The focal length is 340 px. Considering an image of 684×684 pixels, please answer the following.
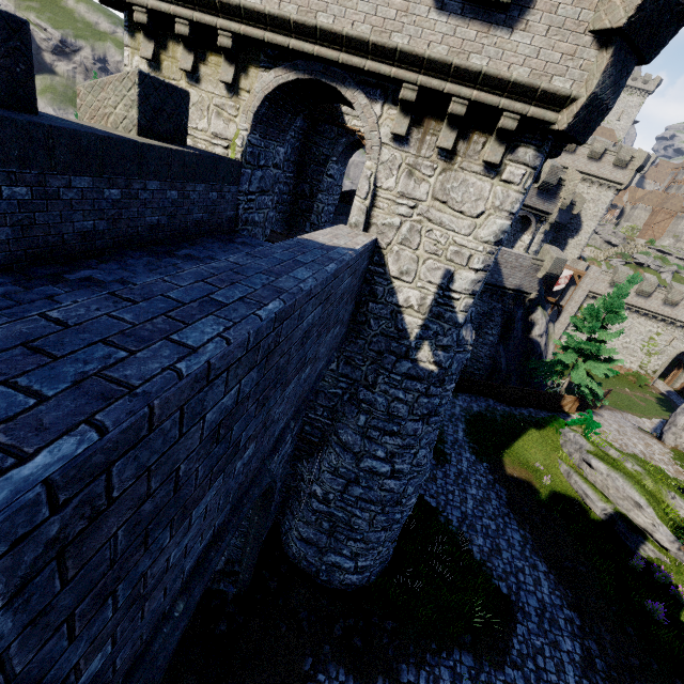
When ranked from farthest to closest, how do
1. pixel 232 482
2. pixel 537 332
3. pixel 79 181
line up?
1. pixel 537 332
2. pixel 79 181
3. pixel 232 482

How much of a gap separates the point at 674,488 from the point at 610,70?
21.8 meters

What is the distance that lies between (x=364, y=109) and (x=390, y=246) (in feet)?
9.40

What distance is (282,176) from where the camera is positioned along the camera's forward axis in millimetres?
14195

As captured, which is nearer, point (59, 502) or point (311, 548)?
point (59, 502)

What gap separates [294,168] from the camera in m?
15.0

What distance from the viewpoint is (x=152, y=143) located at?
5.52 meters

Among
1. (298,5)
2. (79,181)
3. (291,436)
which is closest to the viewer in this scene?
(79,181)

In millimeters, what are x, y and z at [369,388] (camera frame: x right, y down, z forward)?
(774, 1320, 9711)

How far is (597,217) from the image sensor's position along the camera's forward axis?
140 ft

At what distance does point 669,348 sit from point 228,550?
52821 millimetres

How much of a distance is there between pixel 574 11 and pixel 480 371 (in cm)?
2513

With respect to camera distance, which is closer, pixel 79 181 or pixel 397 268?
pixel 79 181

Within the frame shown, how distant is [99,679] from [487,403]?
26.6 m

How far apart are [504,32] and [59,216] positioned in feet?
25.2

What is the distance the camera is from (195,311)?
2.39 meters

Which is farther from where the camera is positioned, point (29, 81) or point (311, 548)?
point (311, 548)

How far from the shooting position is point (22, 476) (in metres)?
1.11

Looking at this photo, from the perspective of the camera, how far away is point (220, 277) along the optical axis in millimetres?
3086

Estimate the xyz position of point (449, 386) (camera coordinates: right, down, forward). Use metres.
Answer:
(2.96, 1.22, 9.43)

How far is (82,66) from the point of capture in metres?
67.2

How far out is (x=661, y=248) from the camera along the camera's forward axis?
228ft

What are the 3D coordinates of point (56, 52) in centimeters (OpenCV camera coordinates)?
(-5444, -5505, 6512)
